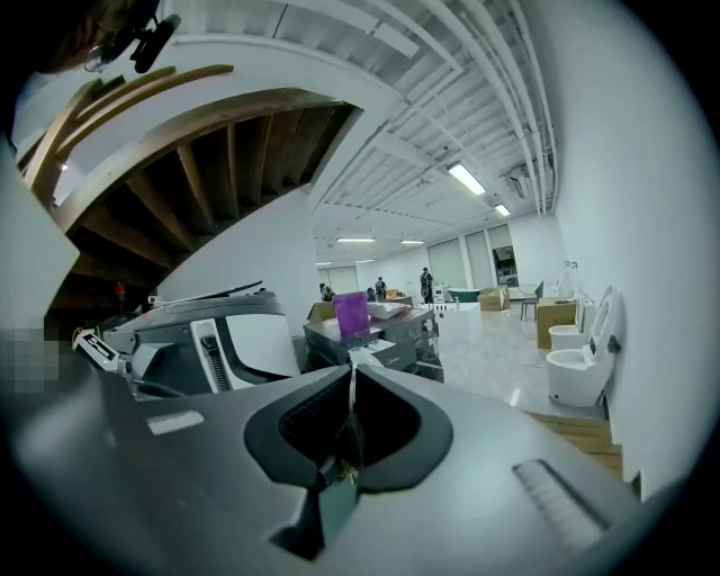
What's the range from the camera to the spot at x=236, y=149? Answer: 83.9 centimetres
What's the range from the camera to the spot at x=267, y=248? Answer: 173.2 centimetres
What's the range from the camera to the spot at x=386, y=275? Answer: 520.2 centimetres
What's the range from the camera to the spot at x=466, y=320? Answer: 281.7 centimetres
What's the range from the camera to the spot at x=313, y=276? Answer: 209.5 centimetres
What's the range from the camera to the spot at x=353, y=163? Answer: 164.6 centimetres
